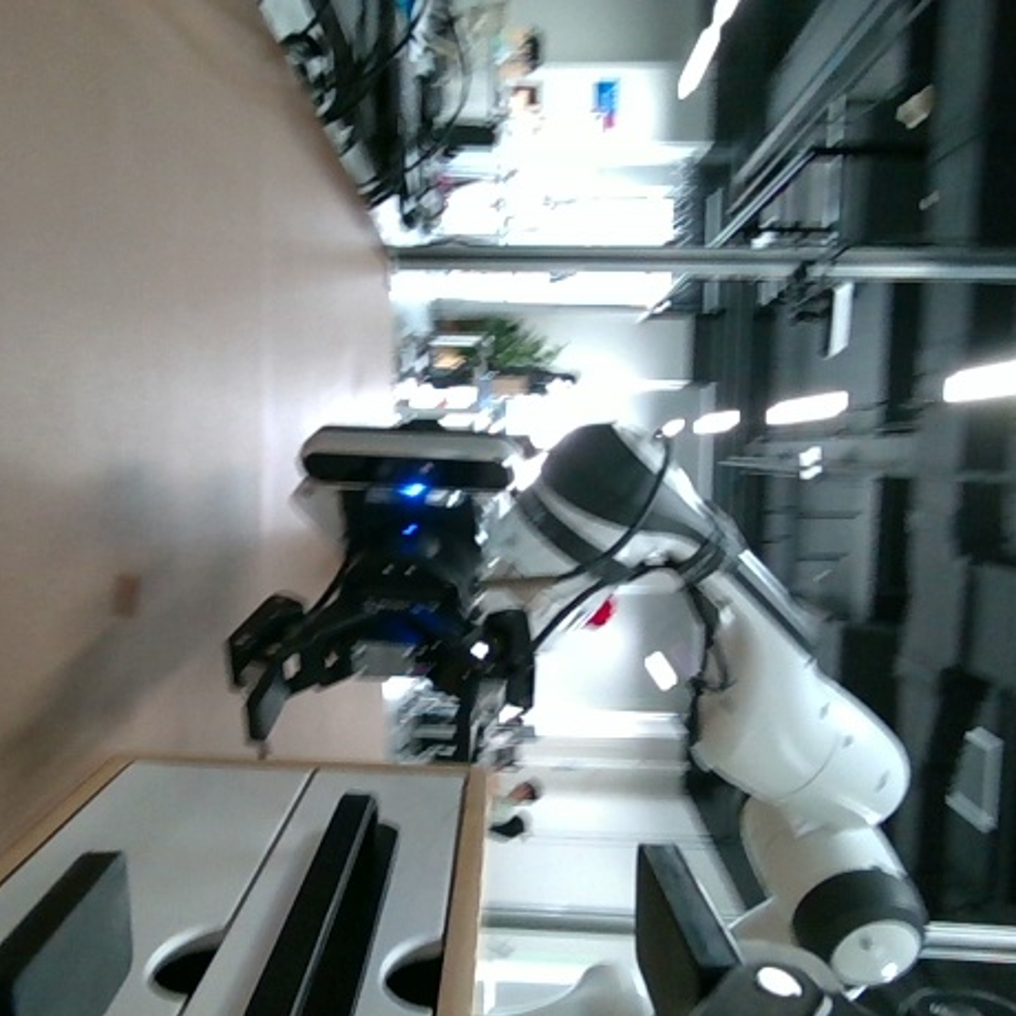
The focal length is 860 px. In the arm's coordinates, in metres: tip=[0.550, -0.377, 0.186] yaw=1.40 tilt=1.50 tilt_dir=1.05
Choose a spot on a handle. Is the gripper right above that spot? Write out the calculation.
Handle: pixel (314, 928)
Spot straight below the gripper: left of the image
Offset right in the image ≈ 0.073 m
Offset up in the image ≈ -0.106 m
Image right, in the arm's axes = (cos(yaw), sin(yaw)) = (cos(1.40), sin(1.40)) = (0.170, 0.985)
Image up, in the arm's axes = (-sin(yaw), cos(yaw)) = (-0.985, 0.170)
Move = offset right * image right + offset up * image up = 0.073 * (0.170, 0.985) + (-0.106) * (-0.985, 0.170) = (0.117, 0.054) m
New position = tip + move = (0.550, -0.377) + (0.117, 0.054) = (0.667, -0.323) m
Length of the move = sqrt(0.117^2 + 0.054^2) = 0.129 m
Lined up (within 0.02 m)? 0.129 >= 0.02, so no
